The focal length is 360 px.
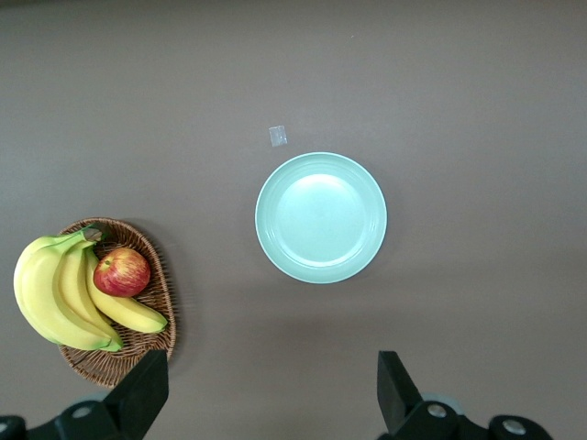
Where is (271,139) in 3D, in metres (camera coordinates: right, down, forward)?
(-0.038, -0.131, 0.552)

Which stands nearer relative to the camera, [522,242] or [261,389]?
[522,242]

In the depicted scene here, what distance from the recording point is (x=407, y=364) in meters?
0.562

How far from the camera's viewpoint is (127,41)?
22.01 inches

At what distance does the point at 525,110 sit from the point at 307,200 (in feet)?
1.137

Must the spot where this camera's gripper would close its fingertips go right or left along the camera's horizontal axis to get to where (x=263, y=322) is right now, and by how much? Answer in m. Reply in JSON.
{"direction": "left", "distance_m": 0.043}

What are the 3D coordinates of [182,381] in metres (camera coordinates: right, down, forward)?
(-0.191, 0.266, 0.595)

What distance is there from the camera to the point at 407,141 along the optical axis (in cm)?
53.6

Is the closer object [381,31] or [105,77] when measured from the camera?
[381,31]

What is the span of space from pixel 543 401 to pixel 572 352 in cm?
9.0

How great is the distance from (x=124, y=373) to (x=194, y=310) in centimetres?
15.7

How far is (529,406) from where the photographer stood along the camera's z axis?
551 millimetres

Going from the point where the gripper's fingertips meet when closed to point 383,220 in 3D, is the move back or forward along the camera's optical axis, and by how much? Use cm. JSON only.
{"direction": "forward", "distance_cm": 36.4}

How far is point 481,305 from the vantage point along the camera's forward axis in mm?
545

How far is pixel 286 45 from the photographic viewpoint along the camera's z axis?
540mm

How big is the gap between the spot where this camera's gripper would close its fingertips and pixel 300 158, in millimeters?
399

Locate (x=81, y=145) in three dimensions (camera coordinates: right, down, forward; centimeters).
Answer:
(-35.3, -12.9, 57.8)

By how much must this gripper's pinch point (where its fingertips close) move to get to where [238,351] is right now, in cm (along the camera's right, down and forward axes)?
(-8.4, 14.7, 41.8)

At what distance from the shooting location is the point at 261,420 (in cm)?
58.9

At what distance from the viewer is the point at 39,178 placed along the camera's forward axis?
588mm

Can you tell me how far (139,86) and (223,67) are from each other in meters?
0.139

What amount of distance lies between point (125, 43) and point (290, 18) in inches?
10.43

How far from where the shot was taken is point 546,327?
0.540 metres

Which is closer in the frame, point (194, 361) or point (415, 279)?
point (415, 279)

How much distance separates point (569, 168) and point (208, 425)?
69.9 centimetres
